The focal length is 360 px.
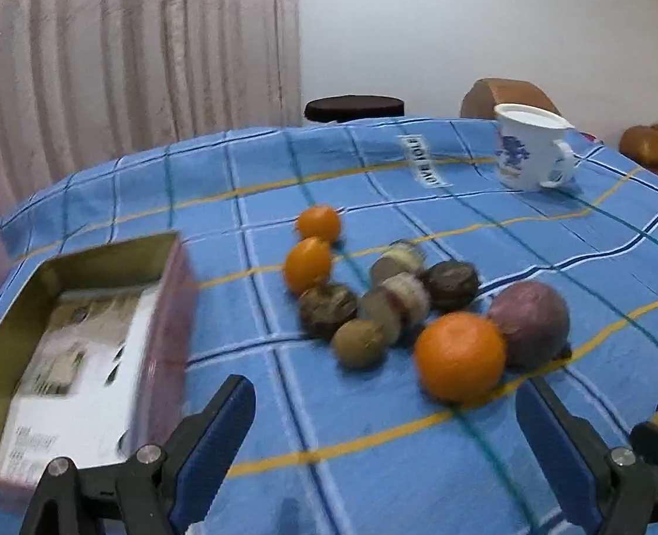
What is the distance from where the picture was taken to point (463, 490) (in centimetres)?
12.6

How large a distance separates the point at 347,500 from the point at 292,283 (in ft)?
0.480

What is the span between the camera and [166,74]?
1219mm

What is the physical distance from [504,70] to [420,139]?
90.35 inches

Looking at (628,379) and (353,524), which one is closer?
(353,524)

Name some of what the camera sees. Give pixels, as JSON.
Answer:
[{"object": "open pink tin", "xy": [64, 358]}]

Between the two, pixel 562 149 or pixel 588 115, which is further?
pixel 588 115

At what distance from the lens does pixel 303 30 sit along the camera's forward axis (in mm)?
2243

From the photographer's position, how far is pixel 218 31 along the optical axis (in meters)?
1.491

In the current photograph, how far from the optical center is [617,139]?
1986mm

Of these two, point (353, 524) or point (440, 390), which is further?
point (440, 390)

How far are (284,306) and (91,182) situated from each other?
1.142 feet

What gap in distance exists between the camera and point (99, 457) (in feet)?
0.481

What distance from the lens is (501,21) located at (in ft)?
6.068

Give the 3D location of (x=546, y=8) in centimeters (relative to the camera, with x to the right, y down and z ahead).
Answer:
(140.6, -183.9, 166.5)

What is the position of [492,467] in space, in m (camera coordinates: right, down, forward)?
(0.071, 0.091, 0.133)

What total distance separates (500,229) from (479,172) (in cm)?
16.9

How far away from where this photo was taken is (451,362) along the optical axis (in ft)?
0.519
